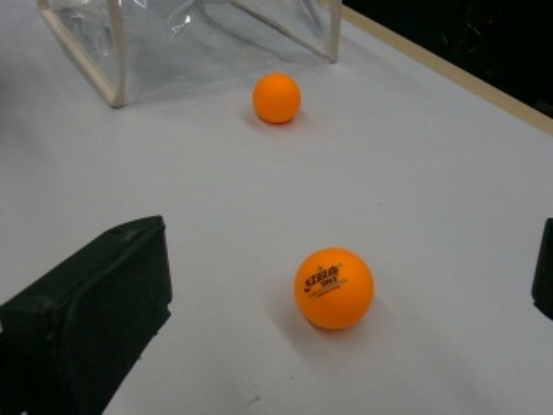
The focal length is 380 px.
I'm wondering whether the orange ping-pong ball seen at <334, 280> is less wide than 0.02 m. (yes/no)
No
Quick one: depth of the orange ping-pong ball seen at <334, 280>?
I'd say 17.2 cm.
